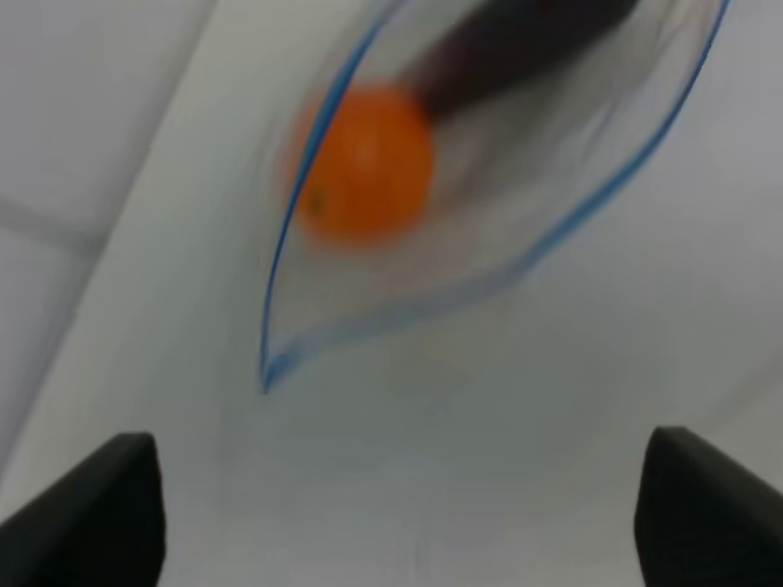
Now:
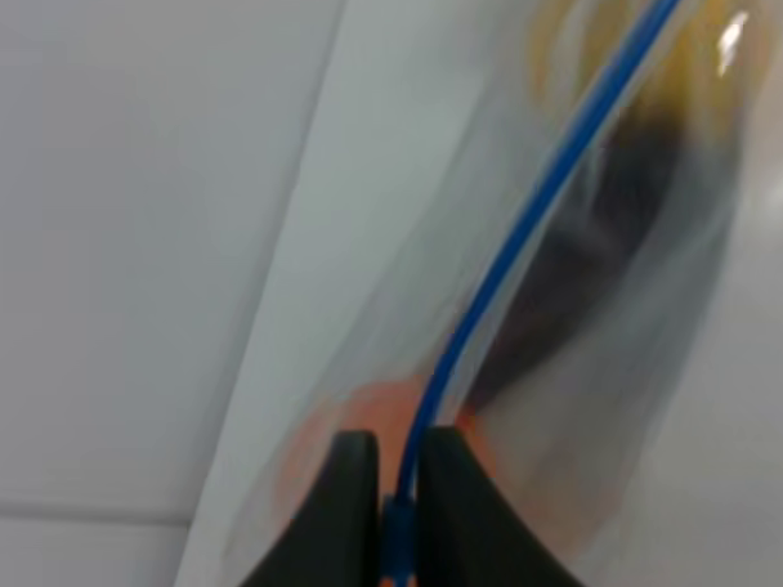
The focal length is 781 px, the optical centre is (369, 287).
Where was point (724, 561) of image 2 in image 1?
[580, 196]
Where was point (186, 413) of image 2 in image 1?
[128, 91]
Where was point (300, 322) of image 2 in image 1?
[251, 26]
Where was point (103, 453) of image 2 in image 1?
[52, 109]
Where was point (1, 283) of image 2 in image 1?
out of view
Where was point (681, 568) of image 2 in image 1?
[551, 201]
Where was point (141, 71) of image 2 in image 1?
out of view
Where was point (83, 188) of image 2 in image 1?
out of view
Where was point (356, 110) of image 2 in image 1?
out of view
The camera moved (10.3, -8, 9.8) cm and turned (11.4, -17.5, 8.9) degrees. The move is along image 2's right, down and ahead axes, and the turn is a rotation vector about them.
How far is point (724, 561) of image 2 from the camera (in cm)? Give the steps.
In image 1: (580, 196)
Lens distortion: small
Without the rotation = (580, 196) rotated by (-11.4, 17.5, -8.9) degrees = (858, 295)
Parallax in y = 295 - 561 = -266 px
Pixels from centre = 295 - 287 = 8 px
Depth = (focal length * move down - pixels from centre * move ahead) / parallax = (781 * (-8) - 8 * 9.8) / (-266) = (-6248 - 78.4) / (-266) = -6326.4 / (-266) = 23.8 cm
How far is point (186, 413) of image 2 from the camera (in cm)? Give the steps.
In image 1: (128, 91)
Lens distortion: small
Without the rotation = (128, 91) rotated by (-11.4, 17.5, -8.9) degrees = (363, 275)
Parallax in x = 363 - 186 = 177 px
Pixels from centre = 363 - 369 = -6 px
Depth = (focal length * move right - pixels from centre * move ahead) / parallax = (781 * 10.3 - (-6) * 9.8) / 177 = (8044.3 - (-58.8)) / 177 = 8103.1 / 177 = 45.8 cm
